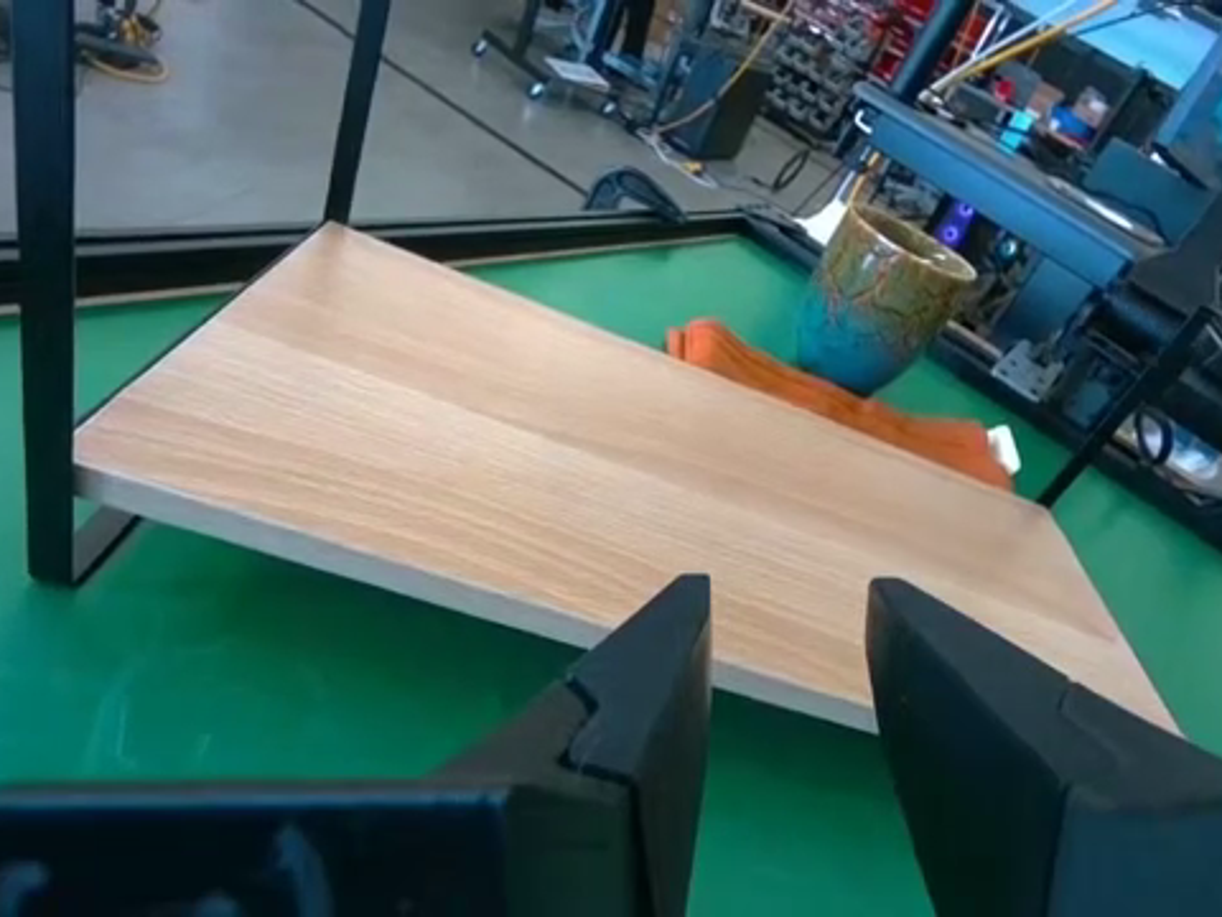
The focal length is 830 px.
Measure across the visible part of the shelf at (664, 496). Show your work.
Actual span ≈ 42.4 cm
Endpoints: (172, 351), (1121, 632)
Span in pixels = √((1121 − 172)² + (632 − 351)²) = 990 px
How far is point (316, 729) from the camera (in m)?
0.25
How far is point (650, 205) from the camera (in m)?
0.74
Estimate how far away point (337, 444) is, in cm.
28.0
